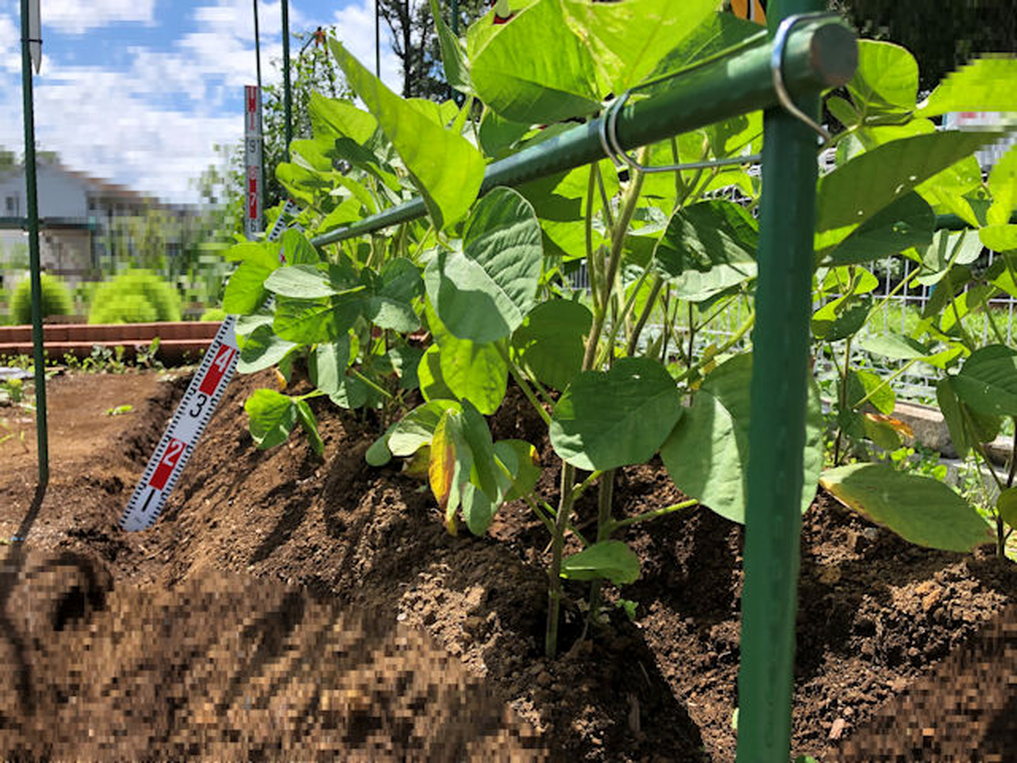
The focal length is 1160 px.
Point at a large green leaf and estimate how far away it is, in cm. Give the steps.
Location: (420, 145)
Endpoints: (331, 40), (471, 204)
Apparent size = √((471 - 331)² + (204 - 40)²) = 216 px
Physical size ≈ 15.0 cm
Depth = focal length · physical size / apparent size = 1160 · 15.0 / 216 = 80.6 cm
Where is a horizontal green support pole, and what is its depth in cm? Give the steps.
Location: (669, 113)
Endpoints: (312, 242), (855, 42)
Apparent size = √((855 - 312)² + (242 - 42)²) = 579 px
Physical size ≈ 34.7 cm
Depth = focal length · physical size / apparent size = 1160 · 34.7 / 579 = 69.5 cm
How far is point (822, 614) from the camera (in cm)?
101.9
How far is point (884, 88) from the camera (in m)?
0.801
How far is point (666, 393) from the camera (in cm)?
80.0
